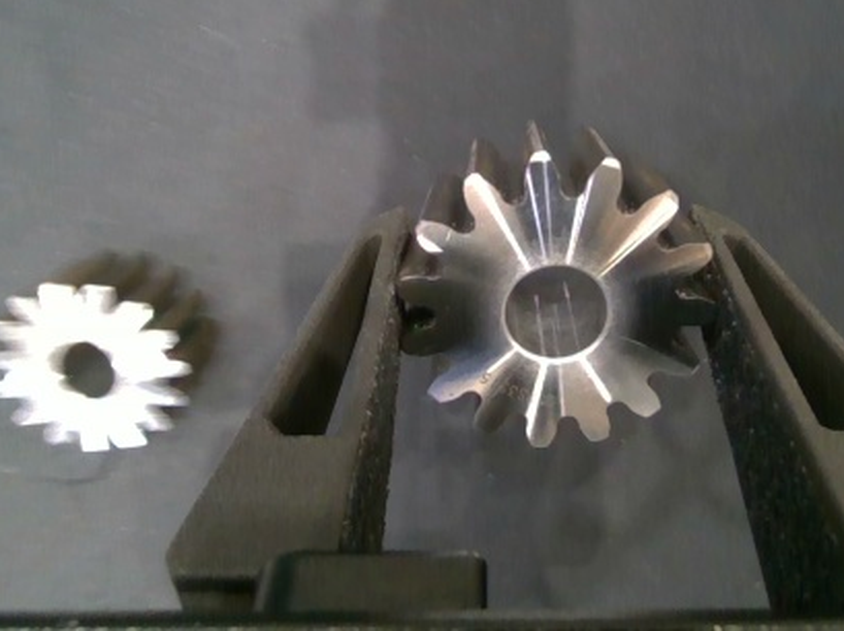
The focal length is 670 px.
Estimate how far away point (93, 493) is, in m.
0.19
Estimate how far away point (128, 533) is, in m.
0.19
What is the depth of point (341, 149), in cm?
16.2
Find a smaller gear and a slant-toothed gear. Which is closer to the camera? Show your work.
Smaller gear: pixel (106, 339), depth ≈ 14.7 cm
Slant-toothed gear: pixel (549, 297), depth ≈ 10.3 cm
Compare the depths: 10.3 < 14.7
Answer: slant-toothed gear
